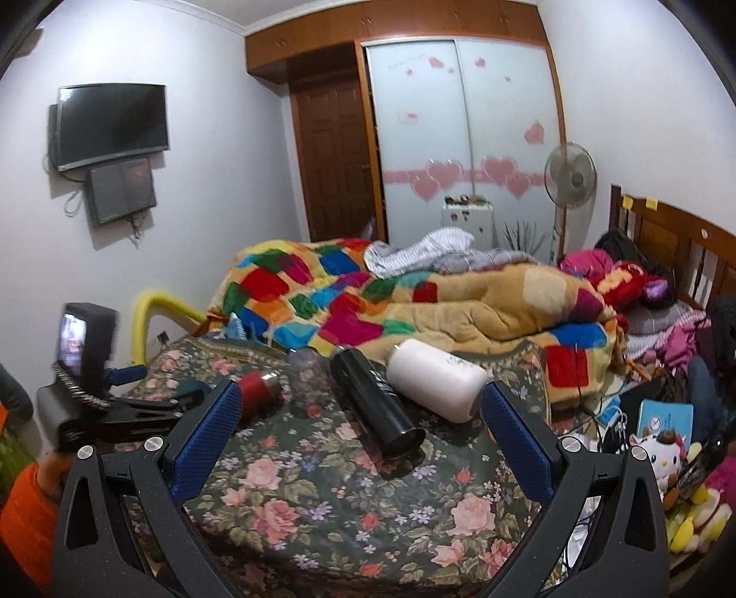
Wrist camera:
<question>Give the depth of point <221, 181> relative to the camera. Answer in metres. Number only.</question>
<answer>1.766</answer>
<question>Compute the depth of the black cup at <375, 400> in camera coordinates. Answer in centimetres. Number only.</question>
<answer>35.3</answer>
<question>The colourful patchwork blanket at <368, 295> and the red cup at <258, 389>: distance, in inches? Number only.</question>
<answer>22.6</answer>
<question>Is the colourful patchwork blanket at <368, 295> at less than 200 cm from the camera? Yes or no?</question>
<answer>yes</answer>
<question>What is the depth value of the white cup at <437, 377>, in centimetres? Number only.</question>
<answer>35.1</answer>
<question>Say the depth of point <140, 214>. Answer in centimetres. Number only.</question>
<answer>113.4</answer>
